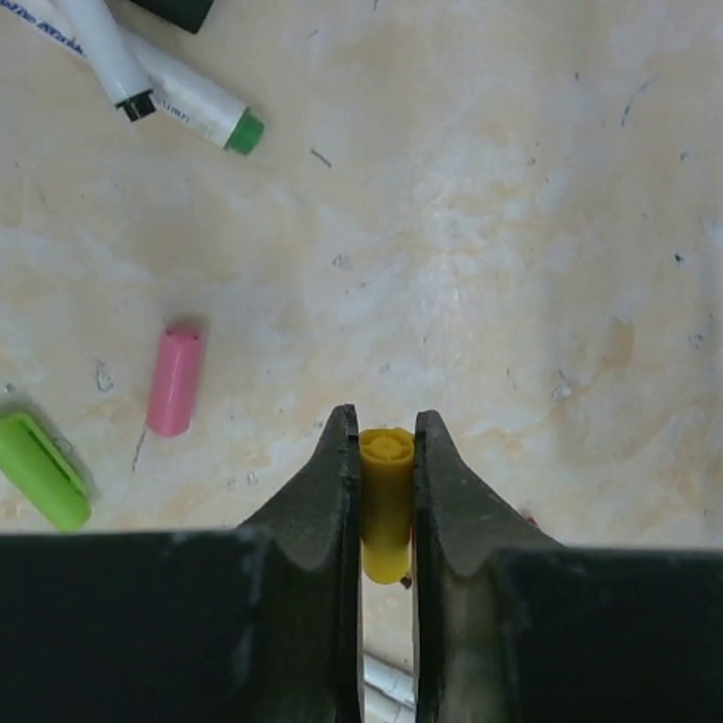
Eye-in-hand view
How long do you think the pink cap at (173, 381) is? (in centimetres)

3.5 cm.

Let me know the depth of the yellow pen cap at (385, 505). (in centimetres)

12.1 cm.

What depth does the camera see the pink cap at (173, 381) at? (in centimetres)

17.9 cm.

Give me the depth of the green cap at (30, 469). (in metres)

0.176 m.

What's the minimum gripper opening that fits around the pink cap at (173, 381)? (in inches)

0.5 in.

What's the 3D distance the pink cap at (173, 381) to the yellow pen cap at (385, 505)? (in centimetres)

8.8 cm.

